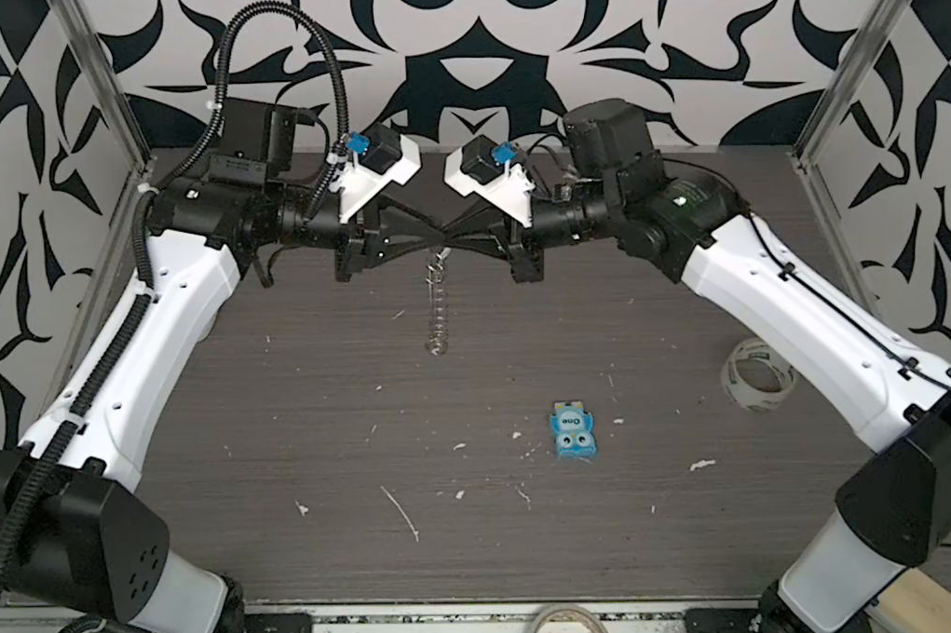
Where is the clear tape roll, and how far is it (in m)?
(606, 632), 0.758 m
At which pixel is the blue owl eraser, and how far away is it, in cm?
(575, 429), 89.9 cm
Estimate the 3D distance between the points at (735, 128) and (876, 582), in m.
0.84
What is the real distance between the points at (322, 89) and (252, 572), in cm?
71.6
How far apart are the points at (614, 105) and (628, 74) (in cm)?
61.3
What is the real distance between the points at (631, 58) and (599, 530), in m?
0.71
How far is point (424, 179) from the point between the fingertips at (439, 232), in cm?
9.8
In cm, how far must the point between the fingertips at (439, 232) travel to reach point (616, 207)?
18.2
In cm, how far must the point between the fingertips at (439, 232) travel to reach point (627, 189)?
19.3
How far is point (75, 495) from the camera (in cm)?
40.5
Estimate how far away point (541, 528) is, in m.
0.84
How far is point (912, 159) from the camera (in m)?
1.01
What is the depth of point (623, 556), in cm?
81.9
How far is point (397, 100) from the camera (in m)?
1.19
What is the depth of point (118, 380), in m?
0.45
